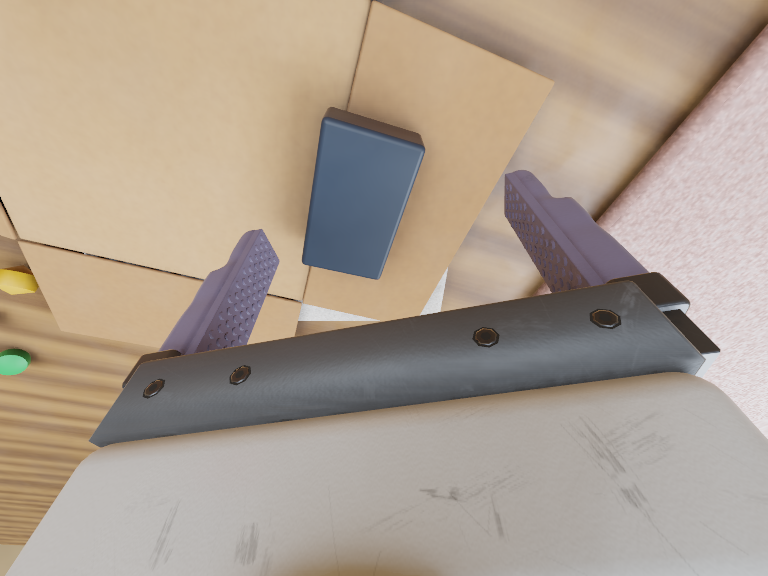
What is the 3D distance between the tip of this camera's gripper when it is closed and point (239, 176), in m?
0.108

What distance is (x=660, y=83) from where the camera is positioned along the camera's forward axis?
18.1cm

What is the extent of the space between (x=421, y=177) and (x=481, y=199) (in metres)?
0.043

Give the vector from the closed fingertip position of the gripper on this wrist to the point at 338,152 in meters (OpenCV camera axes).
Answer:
(-0.022, -0.038, 0.013)

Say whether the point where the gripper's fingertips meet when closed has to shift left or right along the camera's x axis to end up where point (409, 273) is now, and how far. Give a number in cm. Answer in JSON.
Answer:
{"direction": "right", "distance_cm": 2.1}

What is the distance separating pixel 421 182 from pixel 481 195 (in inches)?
1.59

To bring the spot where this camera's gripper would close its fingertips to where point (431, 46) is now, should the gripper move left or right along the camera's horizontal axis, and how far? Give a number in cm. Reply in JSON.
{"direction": "right", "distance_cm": 2.4}

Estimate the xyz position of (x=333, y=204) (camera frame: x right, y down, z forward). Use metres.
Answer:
(-0.029, -0.047, 0.181)

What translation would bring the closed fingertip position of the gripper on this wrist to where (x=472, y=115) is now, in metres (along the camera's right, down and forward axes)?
(0.050, -0.064, 0.026)

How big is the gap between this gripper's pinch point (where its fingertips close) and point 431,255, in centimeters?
9.5

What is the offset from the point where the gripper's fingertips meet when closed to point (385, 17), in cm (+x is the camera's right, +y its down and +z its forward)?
(0.2, -9.4, -0.1)

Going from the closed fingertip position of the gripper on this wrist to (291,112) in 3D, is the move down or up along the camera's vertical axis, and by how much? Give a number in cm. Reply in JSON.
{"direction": "up", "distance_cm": 6.5}

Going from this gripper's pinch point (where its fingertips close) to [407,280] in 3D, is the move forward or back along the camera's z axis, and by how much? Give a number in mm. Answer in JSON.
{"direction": "forward", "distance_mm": 103}

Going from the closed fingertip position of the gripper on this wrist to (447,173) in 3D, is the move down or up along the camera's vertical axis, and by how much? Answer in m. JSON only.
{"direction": "up", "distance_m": 0.039}

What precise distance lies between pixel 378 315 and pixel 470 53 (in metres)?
0.190

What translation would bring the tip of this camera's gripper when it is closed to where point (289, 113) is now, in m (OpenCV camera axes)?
(-0.051, -0.065, 0.027)

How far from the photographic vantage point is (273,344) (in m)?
0.071

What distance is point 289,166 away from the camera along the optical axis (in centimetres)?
19.5

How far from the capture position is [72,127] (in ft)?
0.588

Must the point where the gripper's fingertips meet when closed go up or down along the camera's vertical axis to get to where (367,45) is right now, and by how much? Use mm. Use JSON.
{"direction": "up", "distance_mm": 86}
